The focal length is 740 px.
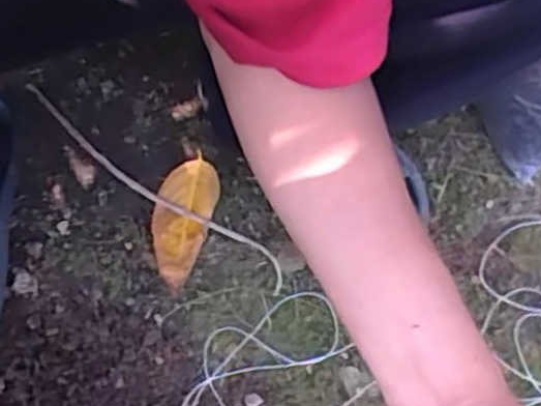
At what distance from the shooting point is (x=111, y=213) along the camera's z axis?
676 mm

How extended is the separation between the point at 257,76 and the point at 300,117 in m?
0.033

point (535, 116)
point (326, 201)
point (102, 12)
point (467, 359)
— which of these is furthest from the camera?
point (102, 12)

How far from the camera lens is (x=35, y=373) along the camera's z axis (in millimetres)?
624

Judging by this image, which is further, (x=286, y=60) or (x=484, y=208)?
(x=484, y=208)

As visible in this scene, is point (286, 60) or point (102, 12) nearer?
point (286, 60)

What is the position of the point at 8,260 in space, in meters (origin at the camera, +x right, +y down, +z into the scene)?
(-0.239, 0.052, 0.651)

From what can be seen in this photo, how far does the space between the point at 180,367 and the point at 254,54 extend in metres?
0.353

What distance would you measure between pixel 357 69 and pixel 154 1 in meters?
0.405

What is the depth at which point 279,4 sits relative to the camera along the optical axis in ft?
1.166

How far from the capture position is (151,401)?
2.074ft

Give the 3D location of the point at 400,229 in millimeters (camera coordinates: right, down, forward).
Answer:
(63, 13, 372)

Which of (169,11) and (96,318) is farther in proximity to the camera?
(169,11)

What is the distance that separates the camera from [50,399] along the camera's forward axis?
2.000ft

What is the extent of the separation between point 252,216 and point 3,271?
23.3 cm

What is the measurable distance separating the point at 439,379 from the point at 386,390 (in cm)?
2.7

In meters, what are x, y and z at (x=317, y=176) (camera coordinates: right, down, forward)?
(0.023, -0.013, 0.382)

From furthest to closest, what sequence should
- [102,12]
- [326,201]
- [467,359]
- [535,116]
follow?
[102,12] → [535,116] → [326,201] → [467,359]

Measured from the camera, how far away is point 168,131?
2.301 feet

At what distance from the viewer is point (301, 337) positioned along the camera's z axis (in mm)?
658

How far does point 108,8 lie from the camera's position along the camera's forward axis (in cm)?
71.9

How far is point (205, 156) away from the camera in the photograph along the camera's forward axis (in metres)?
0.686

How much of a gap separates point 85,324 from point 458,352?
39.8 centimetres
